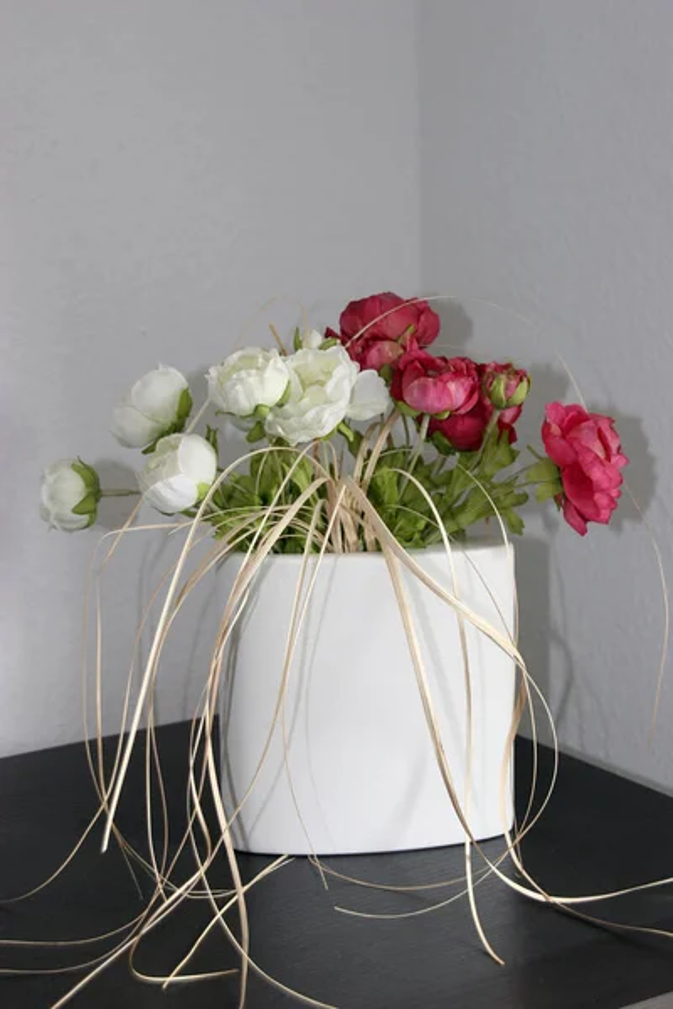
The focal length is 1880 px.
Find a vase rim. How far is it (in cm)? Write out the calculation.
Pixel: (379, 554)
Opposite edges: (231, 554), (510, 544)
Apparent span = sqrt((510 - 231)^2 + (554 - 544)^2) = 279 px
True span ≈ 14.1 cm
Distance = focal length * true span / apparent span = 1880 * 14.1 / 279 = 95.0 cm
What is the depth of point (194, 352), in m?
1.202
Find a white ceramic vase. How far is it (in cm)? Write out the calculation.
Pixel: (365, 708)
Opposite edges: (264, 850), (483, 544)
Apparent span = sqrt((483 - 264)^2 + (850 - 544)^2) = 376 px
True span ≈ 18.3 cm
Distance = focal length * true span / apparent span = 1880 * 18.3 / 376 = 91.5 cm
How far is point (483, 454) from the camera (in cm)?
94.4
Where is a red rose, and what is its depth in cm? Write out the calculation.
Pixel: (584, 463)
Opposite edges: (571, 406), (599, 522)
Apparent span = sqrt((599 - 571)^2 + (522 - 406)^2) = 119 px
True span ≈ 5.7 cm
Distance = focal length * true span / apparent span = 1880 * 5.7 / 119 = 90.1 cm
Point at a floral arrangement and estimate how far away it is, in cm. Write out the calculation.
Pixel: (365, 414)
Opposite edges: (47, 470), (618, 439)
Apparent span = sqrt((618 - 47)^2 + (470 - 439)^2) = 572 px
True span ≈ 28.0 cm
Distance = focal length * true span / apparent span = 1880 * 28.0 / 572 = 92.0 cm
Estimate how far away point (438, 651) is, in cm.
91.3
